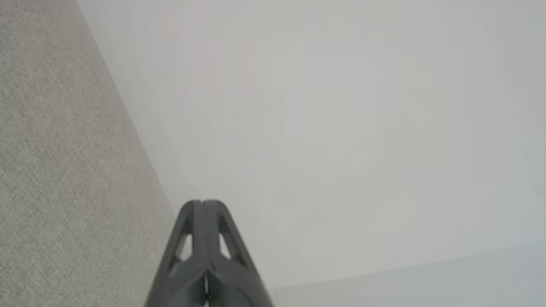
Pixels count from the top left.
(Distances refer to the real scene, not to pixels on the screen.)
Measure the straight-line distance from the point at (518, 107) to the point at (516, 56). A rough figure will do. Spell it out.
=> eighty-two millimetres
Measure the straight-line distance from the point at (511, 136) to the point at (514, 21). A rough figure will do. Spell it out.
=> one hundred eighty millimetres
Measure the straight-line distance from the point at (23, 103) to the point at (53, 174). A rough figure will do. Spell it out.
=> fifty millimetres
